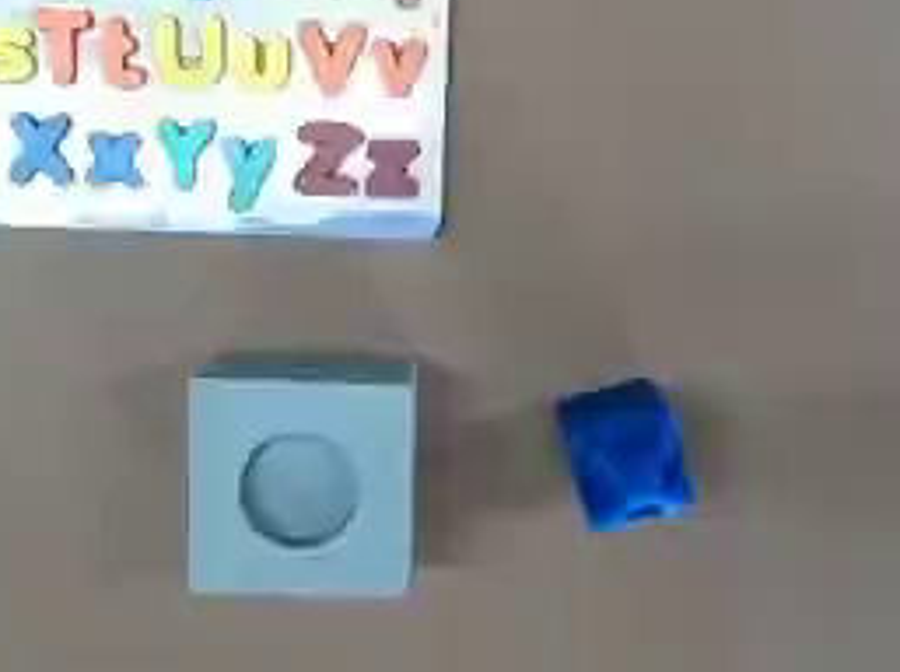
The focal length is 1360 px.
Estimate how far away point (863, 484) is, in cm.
63.8
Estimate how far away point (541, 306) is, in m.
0.627
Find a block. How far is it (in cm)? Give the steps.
Location: (299, 439)
Edges: (190, 477), (414, 477)
Apparent size = 414 - 190 = 224 px
Actual size: about 9.2 cm
Depth = focal length * actual size / apparent size = 1360 * 9.2 / 224 = 55.9 cm
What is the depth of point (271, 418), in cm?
55.5
